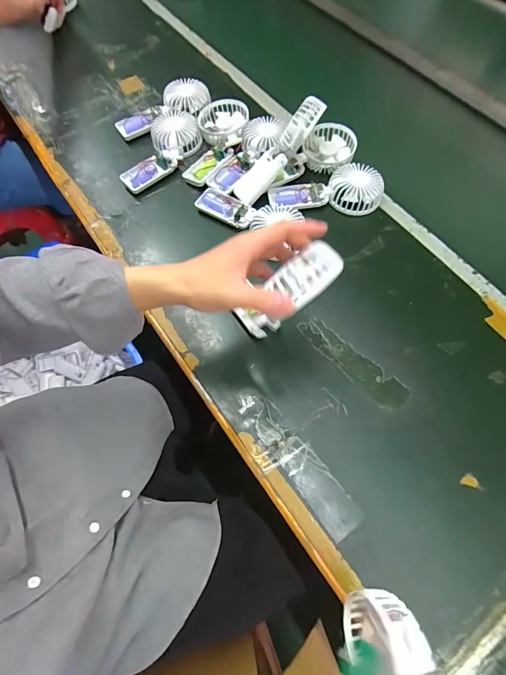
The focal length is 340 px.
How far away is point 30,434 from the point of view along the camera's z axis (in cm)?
44.6

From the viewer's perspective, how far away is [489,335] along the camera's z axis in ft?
1.523

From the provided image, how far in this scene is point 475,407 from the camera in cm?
42.7

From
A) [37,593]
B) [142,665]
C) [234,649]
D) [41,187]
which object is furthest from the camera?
[41,187]

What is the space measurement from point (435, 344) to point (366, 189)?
26.1cm

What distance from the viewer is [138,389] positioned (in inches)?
22.31

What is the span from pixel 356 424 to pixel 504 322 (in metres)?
0.263

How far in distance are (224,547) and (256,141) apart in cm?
63.7

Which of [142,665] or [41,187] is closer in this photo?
[142,665]

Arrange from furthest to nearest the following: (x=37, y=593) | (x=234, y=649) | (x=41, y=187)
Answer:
(x=41, y=187)
(x=234, y=649)
(x=37, y=593)

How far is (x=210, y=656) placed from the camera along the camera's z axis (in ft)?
1.648

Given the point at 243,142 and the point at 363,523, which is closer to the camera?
the point at 363,523

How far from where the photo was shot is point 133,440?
0.520 meters

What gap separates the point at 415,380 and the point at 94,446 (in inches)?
17.81

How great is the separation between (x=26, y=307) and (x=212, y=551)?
1.240 ft

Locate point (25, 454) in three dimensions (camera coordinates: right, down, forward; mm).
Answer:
(-287, 148, 428)

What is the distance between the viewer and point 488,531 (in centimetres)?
37.3

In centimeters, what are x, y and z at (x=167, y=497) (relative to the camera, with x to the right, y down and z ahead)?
(-13.1, 24.5, 51.7)

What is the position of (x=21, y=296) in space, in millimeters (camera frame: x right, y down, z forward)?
(-220, -39, 321)

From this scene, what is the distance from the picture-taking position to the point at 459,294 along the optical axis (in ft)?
1.600

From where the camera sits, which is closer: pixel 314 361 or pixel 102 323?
pixel 102 323

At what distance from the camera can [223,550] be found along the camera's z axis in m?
0.474

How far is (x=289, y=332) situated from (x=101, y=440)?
1.035 feet
